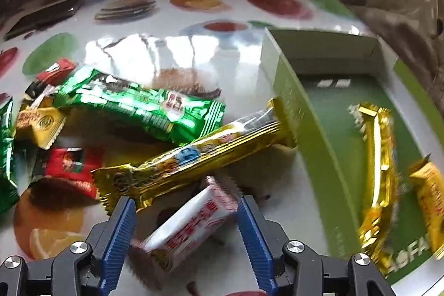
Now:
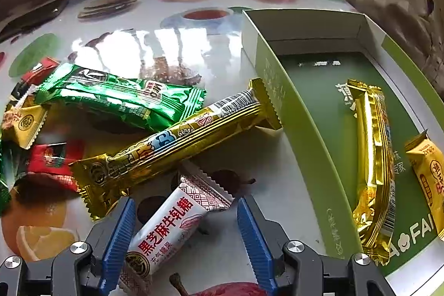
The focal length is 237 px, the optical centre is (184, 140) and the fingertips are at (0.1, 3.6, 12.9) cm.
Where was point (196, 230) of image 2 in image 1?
[214, 239]
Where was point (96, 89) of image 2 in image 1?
[118, 97]
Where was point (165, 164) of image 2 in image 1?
[188, 177]
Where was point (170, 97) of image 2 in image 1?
[191, 111]
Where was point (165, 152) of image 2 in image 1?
[190, 166]
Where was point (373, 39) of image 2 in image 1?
[385, 63]
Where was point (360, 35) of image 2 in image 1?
[372, 58]
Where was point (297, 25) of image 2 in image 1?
[316, 46]
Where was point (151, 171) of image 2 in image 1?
[174, 183]
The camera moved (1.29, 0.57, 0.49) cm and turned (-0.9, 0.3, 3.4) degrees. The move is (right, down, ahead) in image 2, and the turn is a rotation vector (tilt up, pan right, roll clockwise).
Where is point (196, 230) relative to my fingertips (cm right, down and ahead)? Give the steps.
Same point in image 1: (214, 239)
Lens distortion: small
Corrected for the turn = (214, 239) rotated by (0.9, -0.3, -3.4) degrees = (218, 233)
Shift in x = 218 − 196 = 22 px
Pixels from centre = 218 − 184 = 34 px
Depth = (focal length × move right − pixels from centre × move ahead) / shift = (237 × 1.29 − 34 × 0.49) / 22 = (305.73 − 16.66) / 22 = 289.07 / 22 = 13.1 cm
Right of the camera ≈ 0.7 cm
Down from the camera ≈ 5.3 cm
From the fingertips = (right, down, depth) − fingertips = (0.7, 5.3, 13.1) − (0.1, 3.6, 12.9) = (0.6, 1.7, 0.2) cm
Between the fingers? maybe
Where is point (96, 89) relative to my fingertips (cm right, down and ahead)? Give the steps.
Same point in image 1: (118, 97)
Lens distortion: too large to triangulate
Depth by eye ≈ 15.5 cm
Right of the camera ≈ -6.2 cm
Down from the camera ≈ -3.6 cm
From the fingertips = (right, down, depth) − fingertips = (-6.2, -3.6, 15.5) − (0.1, 3.6, 12.9) = (-6.3, -7.2, 2.6) cm
Between the fingers? no
